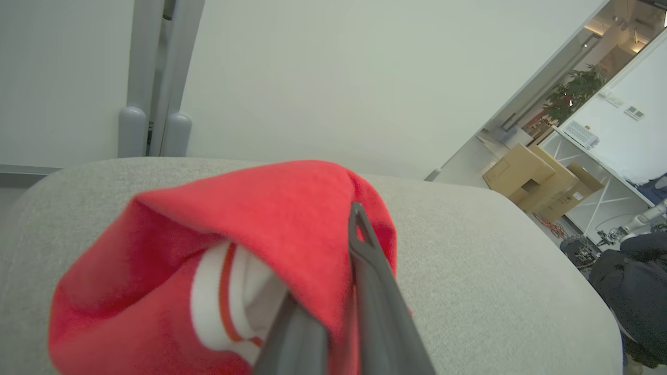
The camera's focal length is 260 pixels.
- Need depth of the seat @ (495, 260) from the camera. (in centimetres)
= 39.4
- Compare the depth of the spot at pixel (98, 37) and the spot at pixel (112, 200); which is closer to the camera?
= spot at pixel (112, 200)
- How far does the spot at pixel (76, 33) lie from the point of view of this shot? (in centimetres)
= 34.5
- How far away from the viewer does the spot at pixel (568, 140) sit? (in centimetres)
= 259.6
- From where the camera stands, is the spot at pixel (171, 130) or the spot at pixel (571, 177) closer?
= spot at pixel (171, 130)
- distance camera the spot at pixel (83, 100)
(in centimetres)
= 41.1
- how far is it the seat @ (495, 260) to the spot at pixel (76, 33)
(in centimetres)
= 71.1
